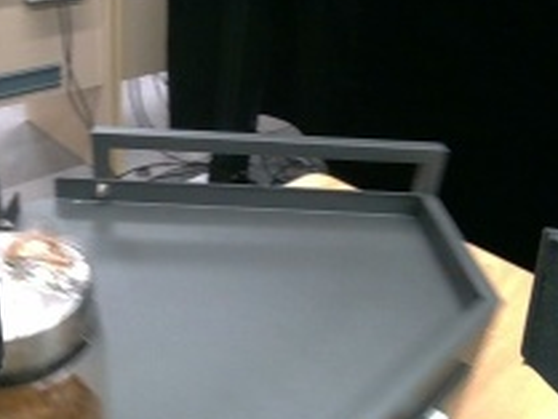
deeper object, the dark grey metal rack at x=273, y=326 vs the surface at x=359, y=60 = surface at x=359, y=60
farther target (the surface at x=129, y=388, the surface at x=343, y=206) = surface at x=343, y=206
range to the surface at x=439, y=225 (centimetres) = 41.4
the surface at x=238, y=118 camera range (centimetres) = 159.6
